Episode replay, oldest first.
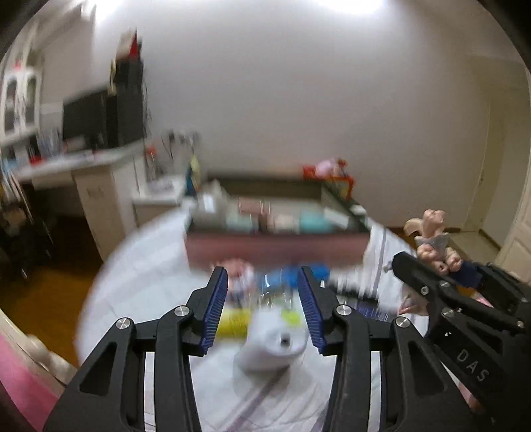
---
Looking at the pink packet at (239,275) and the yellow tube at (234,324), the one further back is the pink packet.
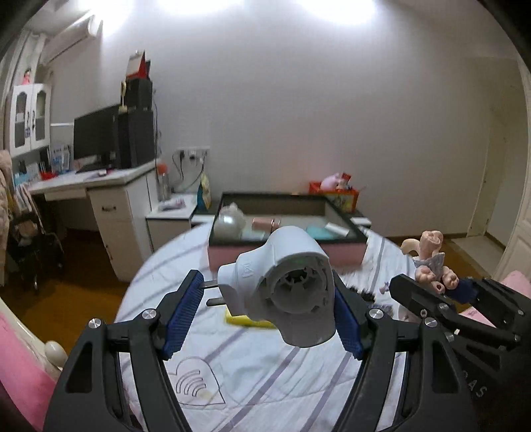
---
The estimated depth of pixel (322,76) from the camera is 115 centimetres.
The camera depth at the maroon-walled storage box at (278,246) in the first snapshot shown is 28 centimetres.
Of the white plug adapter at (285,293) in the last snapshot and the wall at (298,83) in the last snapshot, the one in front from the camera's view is the white plug adapter.
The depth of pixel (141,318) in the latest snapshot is 7 centimetres.
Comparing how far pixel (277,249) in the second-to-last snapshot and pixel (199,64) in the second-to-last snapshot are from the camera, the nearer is pixel (277,249) in the second-to-last snapshot.
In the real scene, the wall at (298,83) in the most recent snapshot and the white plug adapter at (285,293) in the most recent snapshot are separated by 147 centimetres, point to point.
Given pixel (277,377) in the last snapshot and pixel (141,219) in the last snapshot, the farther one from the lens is pixel (141,219) in the last snapshot.
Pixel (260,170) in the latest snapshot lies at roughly 142 centimetres from the camera.
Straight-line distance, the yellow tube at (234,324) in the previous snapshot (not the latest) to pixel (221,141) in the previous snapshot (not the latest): 129 centimetres.
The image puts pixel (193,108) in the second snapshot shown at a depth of 120 centimetres.
